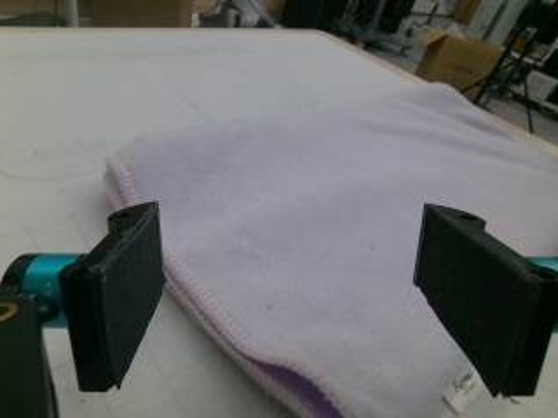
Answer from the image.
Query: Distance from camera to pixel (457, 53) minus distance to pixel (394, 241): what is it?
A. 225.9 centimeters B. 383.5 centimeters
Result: A
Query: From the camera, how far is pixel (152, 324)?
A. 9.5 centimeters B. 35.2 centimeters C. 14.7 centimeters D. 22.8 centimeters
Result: C
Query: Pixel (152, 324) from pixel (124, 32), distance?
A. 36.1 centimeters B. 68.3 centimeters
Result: A
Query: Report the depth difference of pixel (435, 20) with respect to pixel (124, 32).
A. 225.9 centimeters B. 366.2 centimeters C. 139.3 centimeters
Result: B
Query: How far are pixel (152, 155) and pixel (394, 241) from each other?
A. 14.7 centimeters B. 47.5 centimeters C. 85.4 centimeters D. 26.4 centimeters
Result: A
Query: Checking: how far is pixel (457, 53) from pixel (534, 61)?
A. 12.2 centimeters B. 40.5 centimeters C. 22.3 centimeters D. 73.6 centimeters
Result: D
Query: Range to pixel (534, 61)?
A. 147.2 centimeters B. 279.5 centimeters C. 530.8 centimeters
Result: B
